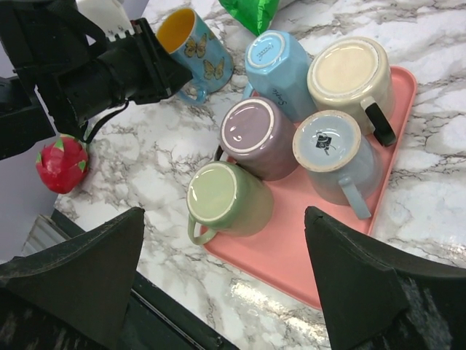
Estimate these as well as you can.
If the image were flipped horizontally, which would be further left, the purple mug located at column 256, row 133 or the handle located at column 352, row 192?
the handle
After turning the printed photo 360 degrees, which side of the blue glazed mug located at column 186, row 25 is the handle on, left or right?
right
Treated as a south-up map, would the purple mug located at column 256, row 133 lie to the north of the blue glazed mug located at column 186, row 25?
yes
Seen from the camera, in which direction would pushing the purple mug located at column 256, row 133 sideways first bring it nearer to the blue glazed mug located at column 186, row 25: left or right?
left
